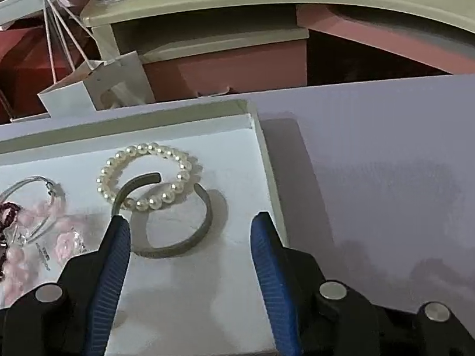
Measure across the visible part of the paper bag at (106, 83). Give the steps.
Physical size ≈ 19.8 cm
Endpoints: (39, 96), (146, 76)
Apparent size = √((146 - 39)² + (96 - 76)²) = 109 px
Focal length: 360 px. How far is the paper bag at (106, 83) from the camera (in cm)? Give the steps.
Depth = focal length · physical size / apparent size = 360 · 19.8 / 109 = 65.4 cm
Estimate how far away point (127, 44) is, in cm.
63.9
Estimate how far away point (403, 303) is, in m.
0.158
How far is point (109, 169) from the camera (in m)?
0.279
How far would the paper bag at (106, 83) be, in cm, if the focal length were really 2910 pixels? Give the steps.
Depth = focal length · physical size / apparent size = 2910 · 19.8 / 109 = 528.6 cm
